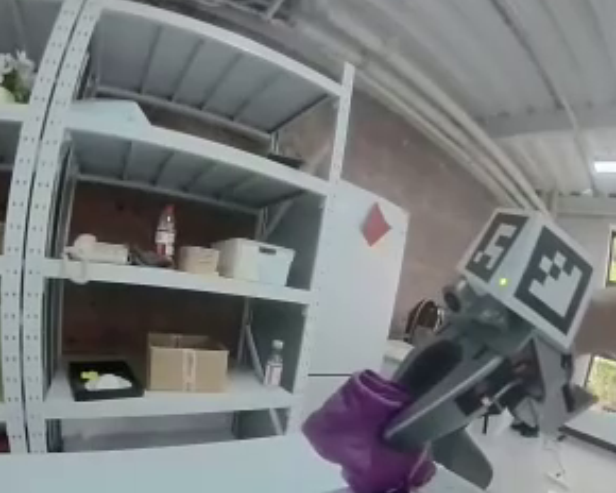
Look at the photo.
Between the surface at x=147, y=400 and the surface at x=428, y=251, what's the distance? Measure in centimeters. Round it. About 260cm.
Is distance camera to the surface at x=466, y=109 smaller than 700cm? yes
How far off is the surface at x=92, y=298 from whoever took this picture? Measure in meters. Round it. I'd estimate 1.31m.
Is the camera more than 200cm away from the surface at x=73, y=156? no
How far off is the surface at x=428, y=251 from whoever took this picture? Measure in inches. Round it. The surface at x=428, y=251 sits about 113in away.
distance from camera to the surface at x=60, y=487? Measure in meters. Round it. 0.21m or so.
